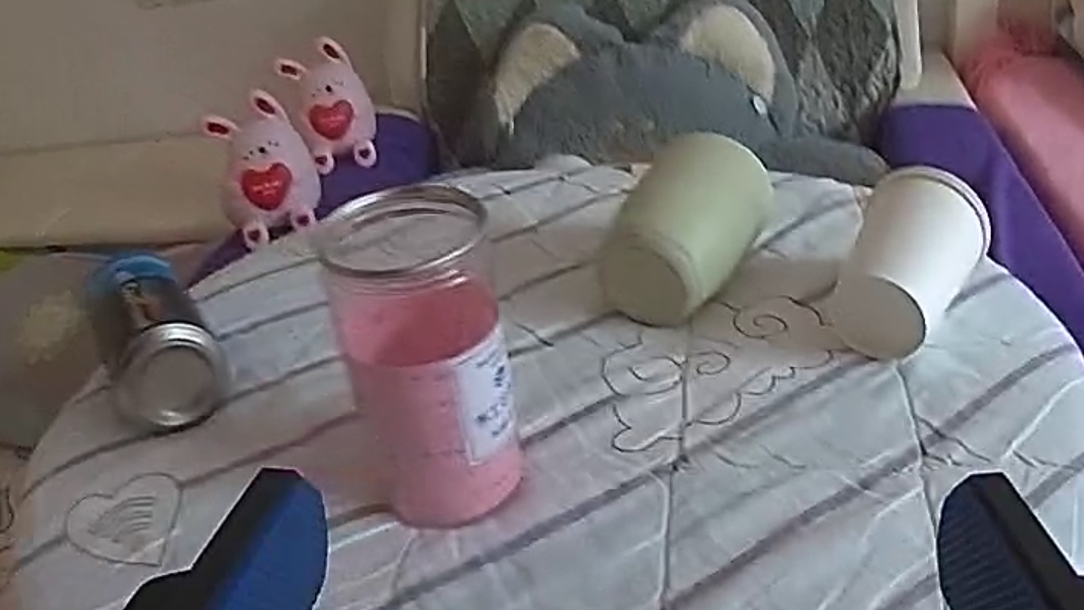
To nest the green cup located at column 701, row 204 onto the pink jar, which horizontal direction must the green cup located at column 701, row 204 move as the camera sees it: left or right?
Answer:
left
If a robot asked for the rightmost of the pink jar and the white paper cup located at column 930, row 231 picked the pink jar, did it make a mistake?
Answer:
yes
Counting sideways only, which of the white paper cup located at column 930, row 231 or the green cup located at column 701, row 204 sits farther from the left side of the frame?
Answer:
the white paper cup
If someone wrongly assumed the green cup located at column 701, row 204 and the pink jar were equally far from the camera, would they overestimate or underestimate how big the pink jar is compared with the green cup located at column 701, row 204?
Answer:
overestimate
